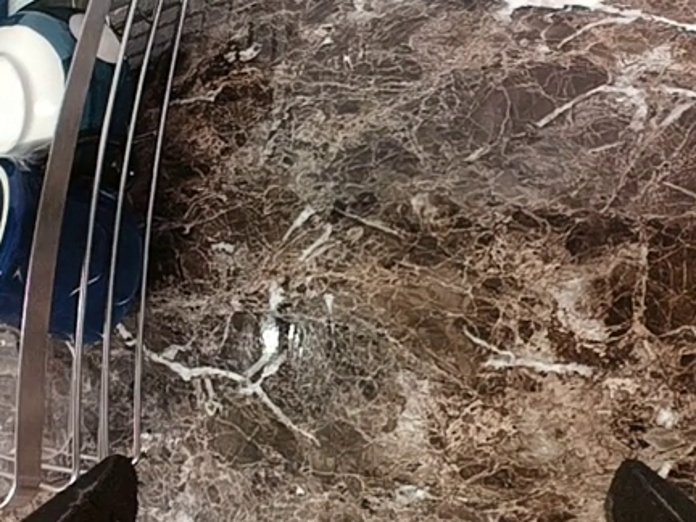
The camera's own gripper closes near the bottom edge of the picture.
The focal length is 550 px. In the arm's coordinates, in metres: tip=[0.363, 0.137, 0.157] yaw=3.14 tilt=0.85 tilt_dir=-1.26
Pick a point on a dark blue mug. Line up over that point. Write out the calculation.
Dark blue mug: at (0, 242)
Spot straight below the gripper: (486, 445)
Error right in the picture: about -0.191 m
Error up in the picture: about 0.080 m
Picture right, in the arm's axes = (cos(yaw), sin(yaw)) = (cos(3.14), sin(3.14)) = (-1.000, 0.002)
Picture up, in the arm's axes = (-sin(yaw), cos(yaw)) = (-0.002, -1.000)
Move = error right * picture right + error up * picture up = -0.191 * (-1.000, 0.002) + 0.080 * (-0.002, -1.000) = (0.191, -0.080) m
Goal = tip + move = (0.363, 0.137) + (0.191, -0.080) = (0.554, 0.057) m
Distance to move = sqrt(0.191^2 + (-0.080)^2) = 0.207 m
Lined up before the move (within 0.02 m)? 0.207 >= 0.02, so no
